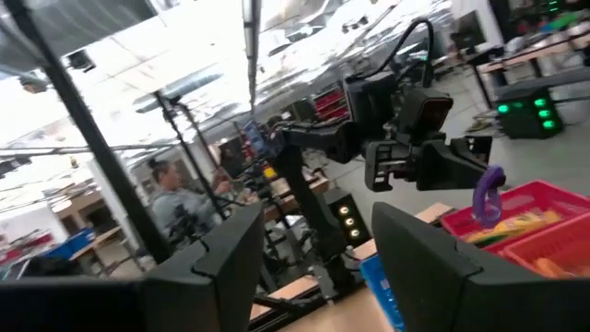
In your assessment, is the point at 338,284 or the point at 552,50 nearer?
the point at 338,284

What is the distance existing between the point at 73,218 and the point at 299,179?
520.1cm

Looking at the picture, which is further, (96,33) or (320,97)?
(320,97)

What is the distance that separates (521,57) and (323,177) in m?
2.42

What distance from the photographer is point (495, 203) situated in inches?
11.65

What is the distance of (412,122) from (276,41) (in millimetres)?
5103

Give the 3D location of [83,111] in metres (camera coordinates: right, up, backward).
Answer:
(-0.474, 0.118, -0.670)

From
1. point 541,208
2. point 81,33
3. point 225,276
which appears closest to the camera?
point 225,276

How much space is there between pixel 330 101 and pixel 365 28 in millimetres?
1406

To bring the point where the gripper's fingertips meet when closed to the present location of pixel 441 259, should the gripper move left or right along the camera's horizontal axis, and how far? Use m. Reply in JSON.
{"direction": "right", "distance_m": 0.022}

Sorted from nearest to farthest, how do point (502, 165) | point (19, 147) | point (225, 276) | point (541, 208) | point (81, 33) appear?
1. point (225, 276)
2. point (541, 208)
3. point (81, 33)
4. point (502, 165)
5. point (19, 147)

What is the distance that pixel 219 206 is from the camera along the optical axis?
212.4 centimetres

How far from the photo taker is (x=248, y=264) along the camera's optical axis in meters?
0.08

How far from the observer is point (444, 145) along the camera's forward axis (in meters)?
0.34

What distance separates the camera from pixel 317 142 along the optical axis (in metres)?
0.57

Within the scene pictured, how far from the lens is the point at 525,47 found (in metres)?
3.02

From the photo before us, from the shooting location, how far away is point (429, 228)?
0.08 metres

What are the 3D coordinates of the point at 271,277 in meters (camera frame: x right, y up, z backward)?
(-0.154, -0.785, -2.071)

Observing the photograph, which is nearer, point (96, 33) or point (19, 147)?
point (96, 33)

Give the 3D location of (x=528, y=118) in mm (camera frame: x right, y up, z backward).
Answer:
(2404, 461, -3042)

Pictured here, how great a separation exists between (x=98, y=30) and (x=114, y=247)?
3.62 metres

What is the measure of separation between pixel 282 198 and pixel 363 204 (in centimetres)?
176.8

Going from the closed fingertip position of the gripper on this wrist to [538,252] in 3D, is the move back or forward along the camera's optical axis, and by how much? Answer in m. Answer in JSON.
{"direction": "forward", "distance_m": 0.233}

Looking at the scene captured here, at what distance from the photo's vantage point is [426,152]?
13.00 inches

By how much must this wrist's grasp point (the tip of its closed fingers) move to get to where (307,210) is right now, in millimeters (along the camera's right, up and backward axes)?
(23, -97, -626)

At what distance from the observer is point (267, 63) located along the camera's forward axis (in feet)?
16.70

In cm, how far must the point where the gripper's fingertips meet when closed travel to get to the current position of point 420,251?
4.1
